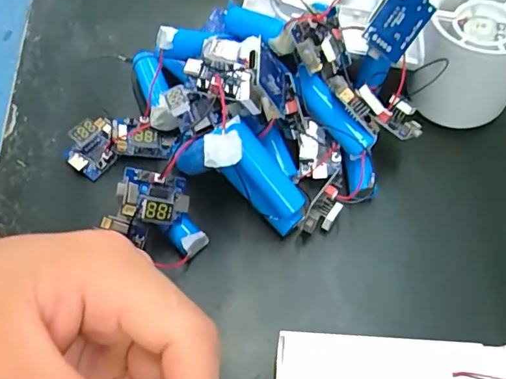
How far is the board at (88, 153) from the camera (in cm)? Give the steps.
Edge pixels: (93, 119), (93, 181)
Real size ~ 3.2 cm
Size in pixels = 181 - 119 = 62 px
Focal length ~ 480 px
Distance = focal length * real size / size in pixels = 480 * 3.2 / 62 = 24.8 cm
